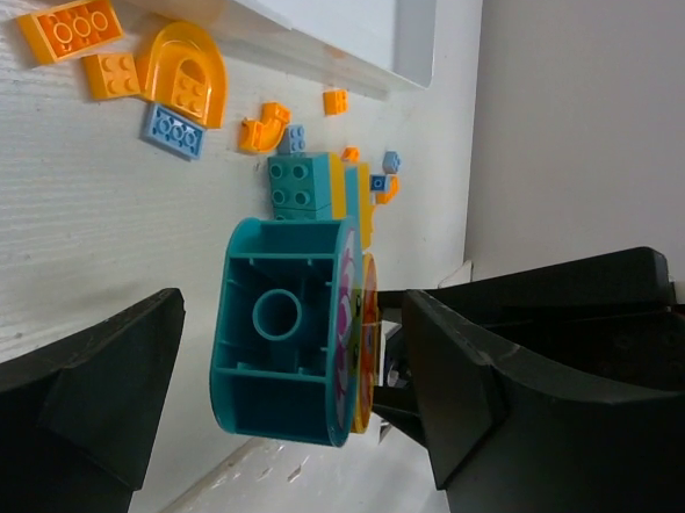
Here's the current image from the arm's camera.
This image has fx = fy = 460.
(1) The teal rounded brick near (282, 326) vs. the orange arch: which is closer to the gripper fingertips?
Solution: The teal rounded brick
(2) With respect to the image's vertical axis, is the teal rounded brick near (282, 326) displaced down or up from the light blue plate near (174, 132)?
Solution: Down
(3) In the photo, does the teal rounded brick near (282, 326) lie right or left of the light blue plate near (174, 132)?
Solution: Right
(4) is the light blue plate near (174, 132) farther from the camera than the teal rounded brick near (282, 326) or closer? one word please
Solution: Farther
